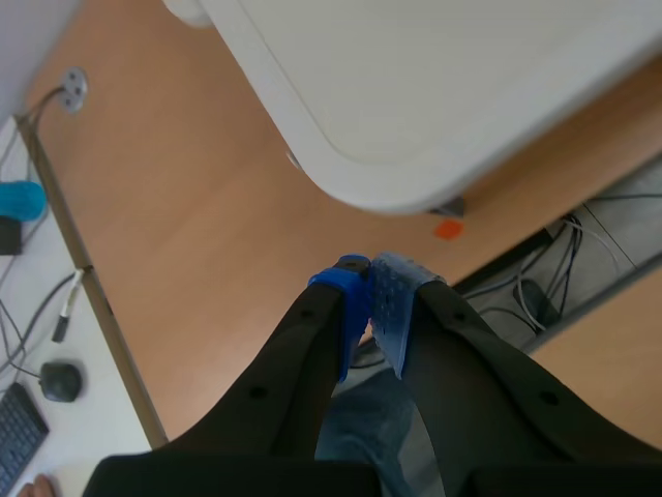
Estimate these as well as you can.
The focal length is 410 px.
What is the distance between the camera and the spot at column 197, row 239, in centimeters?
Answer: Relative to the camera, the spot at column 197, row 239 sits at a depth of 54.1 cm.
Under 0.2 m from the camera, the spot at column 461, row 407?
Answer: Yes.
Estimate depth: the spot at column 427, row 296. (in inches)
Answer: In camera coordinates, the spot at column 427, row 296 has a depth of 3.9 in.
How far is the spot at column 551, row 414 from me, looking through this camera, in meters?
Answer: The spot at column 551, row 414 sits 0.063 m from the camera.
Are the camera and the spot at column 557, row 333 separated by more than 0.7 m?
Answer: No.
